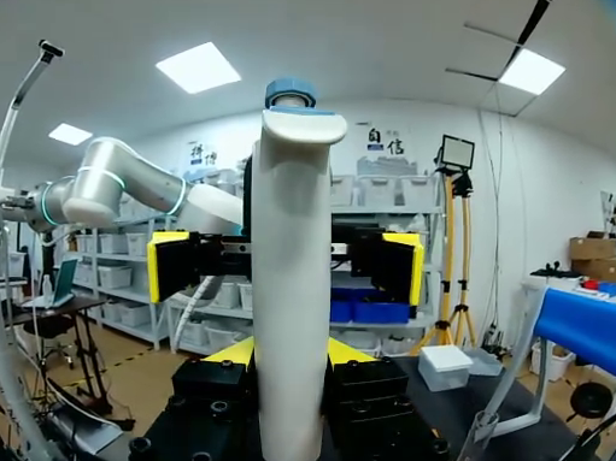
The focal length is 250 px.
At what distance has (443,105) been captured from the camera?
7.418 feet

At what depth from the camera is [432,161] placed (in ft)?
7.371

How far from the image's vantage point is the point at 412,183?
175.8cm

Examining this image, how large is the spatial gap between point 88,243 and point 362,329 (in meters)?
3.521

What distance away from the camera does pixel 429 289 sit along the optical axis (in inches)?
81.20

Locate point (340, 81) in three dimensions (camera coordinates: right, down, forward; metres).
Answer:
(0.330, -1.442, 2.138)

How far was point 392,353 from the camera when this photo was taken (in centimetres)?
176.0

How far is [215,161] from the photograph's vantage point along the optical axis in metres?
2.658

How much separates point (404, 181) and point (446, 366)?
154.9 centimetres

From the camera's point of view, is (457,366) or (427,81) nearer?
(457,366)

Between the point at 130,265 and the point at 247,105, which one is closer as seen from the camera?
the point at 247,105

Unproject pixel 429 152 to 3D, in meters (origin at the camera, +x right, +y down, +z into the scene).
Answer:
(1.220, -0.793, 2.257)

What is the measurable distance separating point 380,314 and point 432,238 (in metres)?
0.855

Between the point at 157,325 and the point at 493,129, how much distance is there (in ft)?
13.771

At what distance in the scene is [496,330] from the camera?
1.908m

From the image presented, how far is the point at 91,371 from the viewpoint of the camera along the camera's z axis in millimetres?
1298

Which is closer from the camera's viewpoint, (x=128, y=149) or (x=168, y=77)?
(x=128, y=149)

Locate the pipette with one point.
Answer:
(289, 291)
